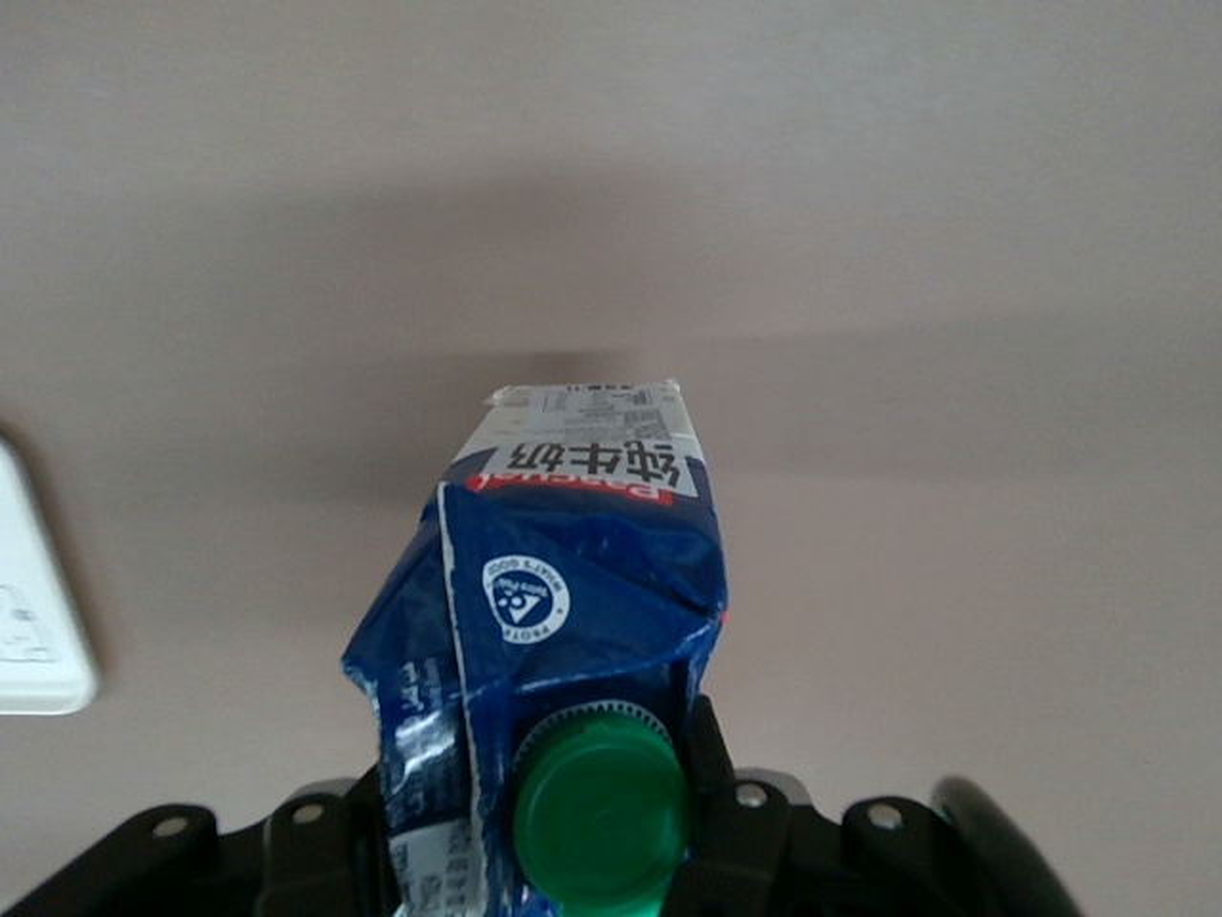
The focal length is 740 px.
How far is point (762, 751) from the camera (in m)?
0.51
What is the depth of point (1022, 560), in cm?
43.5
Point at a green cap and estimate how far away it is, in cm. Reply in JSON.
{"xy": [600, 816], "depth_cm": 11.8}
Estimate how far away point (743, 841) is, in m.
0.10
